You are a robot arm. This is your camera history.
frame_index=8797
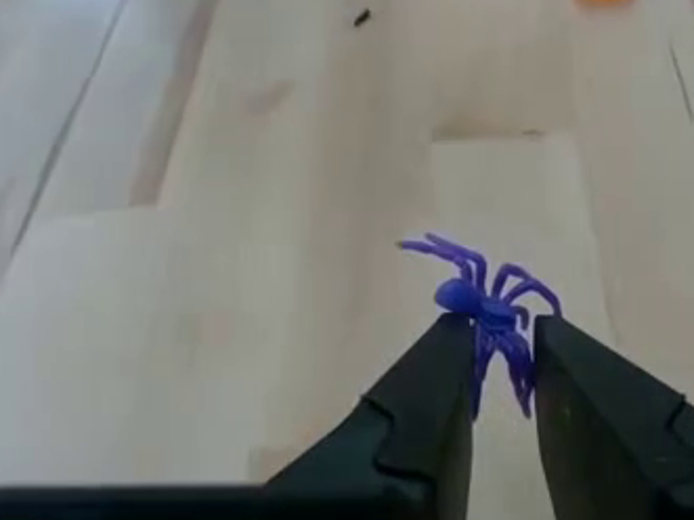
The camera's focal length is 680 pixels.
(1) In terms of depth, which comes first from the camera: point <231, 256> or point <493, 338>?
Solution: point <493, 338>
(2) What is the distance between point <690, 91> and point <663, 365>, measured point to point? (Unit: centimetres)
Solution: 9.2
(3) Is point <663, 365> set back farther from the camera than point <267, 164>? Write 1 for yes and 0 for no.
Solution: 0
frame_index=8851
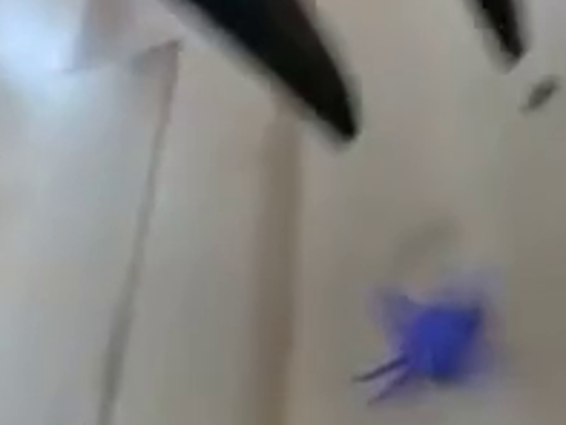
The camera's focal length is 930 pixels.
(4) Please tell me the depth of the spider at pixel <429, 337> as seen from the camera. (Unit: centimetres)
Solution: 18.4
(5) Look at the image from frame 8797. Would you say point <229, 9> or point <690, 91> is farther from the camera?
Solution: point <229, 9>
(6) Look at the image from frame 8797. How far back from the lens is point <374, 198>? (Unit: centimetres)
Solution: 20.0
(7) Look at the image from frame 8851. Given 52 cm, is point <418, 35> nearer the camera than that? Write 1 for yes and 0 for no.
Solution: 1
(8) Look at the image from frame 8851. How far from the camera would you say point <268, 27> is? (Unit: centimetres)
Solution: 18.3
